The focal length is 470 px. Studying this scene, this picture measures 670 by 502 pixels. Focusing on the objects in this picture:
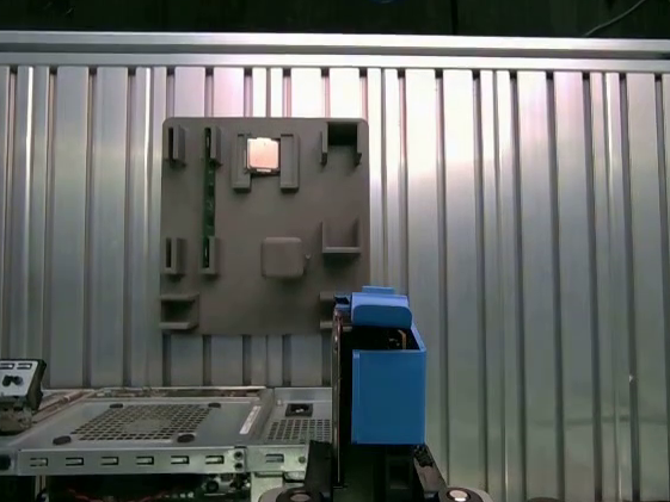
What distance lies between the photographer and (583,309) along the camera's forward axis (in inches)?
18.85

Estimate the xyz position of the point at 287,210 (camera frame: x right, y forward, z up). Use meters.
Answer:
(-0.047, 0.472, 0.040)

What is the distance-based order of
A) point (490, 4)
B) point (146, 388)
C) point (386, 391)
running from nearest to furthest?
1. point (386, 391)
2. point (146, 388)
3. point (490, 4)

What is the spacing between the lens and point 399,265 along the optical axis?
479 millimetres

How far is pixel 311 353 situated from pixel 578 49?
1.398 feet

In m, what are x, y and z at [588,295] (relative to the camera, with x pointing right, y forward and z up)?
(0.262, 0.480, -0.046)

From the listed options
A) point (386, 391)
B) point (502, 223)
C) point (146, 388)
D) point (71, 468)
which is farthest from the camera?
point (502, 223)

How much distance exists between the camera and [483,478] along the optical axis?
0.466 m

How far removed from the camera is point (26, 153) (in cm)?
47.6

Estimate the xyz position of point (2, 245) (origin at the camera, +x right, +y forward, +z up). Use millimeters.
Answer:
(-329, 469, 6)

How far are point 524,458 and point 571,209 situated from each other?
260mm

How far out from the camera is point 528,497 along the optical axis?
1.528 feet

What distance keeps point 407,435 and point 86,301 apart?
436 millimetres

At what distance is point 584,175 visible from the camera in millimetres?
490

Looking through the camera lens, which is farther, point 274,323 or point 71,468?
point 274,323

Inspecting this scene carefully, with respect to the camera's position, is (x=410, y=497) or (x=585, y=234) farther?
(x=585, y=234)

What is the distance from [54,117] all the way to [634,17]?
1.570 metres

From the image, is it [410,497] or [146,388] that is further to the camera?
[146,388]

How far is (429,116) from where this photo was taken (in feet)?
1.612

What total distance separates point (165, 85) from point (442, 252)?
1.084 feet

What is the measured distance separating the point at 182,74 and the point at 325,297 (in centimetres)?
27.3

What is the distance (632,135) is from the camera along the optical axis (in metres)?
0.494

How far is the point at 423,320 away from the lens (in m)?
0.473
